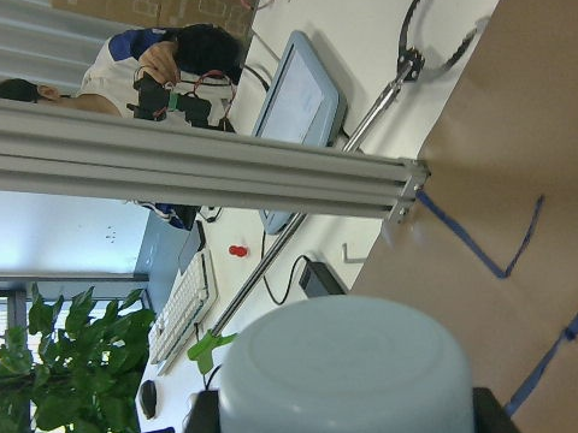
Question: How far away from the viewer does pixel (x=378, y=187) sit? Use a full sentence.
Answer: The z-distance from the camera to pixel (x=378, y=187) is 559 millimeters.

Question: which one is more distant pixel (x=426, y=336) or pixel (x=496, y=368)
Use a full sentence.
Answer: From the camera's viewpoint, the farther of pixel (x=426, y=336) and pixel (x=496, y=368) is pixel (x=496, y=368).

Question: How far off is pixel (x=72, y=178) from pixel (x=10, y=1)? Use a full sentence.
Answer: As the crow flies, pixel (x=10, y=1) to pixel (x=72, y=178) is 2984 millimeters.

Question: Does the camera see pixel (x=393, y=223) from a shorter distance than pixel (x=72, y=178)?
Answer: no

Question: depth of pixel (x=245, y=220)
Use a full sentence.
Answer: Pixel (x=245, y=220) sits 1131 millimeters from the camera.

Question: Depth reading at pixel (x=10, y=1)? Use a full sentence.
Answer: Looking through the camera, pixel (x=10, y=1) is about 2906 millimeters away.

